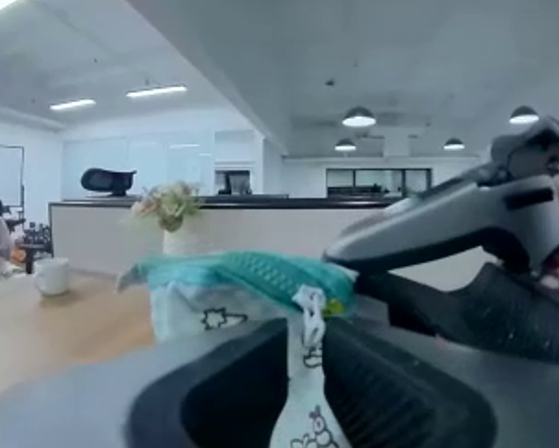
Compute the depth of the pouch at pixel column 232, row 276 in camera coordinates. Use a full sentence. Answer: Along the camera's viewing axis, the pouch at pixel column 232, row 276 is 0.12 m out.
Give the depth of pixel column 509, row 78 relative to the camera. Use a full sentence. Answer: Looking through the camera, pixel column 509, row 78 is about 3.82 m away.
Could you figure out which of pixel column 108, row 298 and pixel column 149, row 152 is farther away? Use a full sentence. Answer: Comparing how far pixel column 108, row 298 and pixel column 149, row 152 are from the camera, the farther is pixel column 149, row 152.
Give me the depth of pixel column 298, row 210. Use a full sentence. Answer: The picture puts pixel column 298, row 210 at a depth of 0.80 m.
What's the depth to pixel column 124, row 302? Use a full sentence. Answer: The range from the camera to pixel column 124, row 302 is 0.68 m.
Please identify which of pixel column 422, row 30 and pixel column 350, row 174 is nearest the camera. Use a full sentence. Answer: Depth-wise, of pixel column 422, row 30 and pixel column 350, row 174, the nearer is pixel column 422, row 30.
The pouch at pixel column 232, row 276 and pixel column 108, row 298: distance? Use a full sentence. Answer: distance from the pouch at pixel column 232, row 276 to pixel column 108, row 298 is roughly 0.74 m
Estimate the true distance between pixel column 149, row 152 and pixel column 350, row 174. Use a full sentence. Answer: The distance of pixel column 149, row 152 from pixel column 350, row 174 is about 4.49 m.
